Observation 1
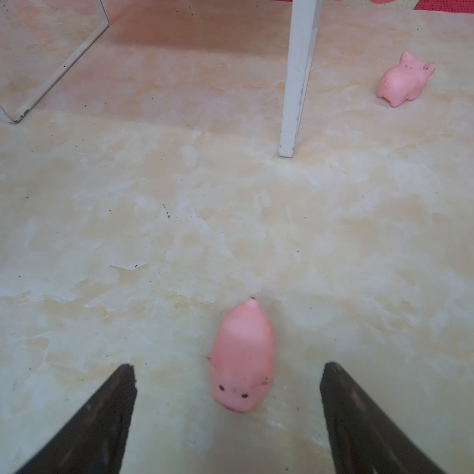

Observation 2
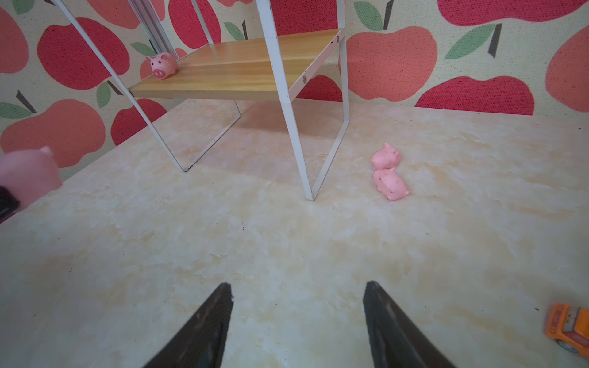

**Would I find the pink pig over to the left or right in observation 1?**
right

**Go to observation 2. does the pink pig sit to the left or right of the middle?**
left

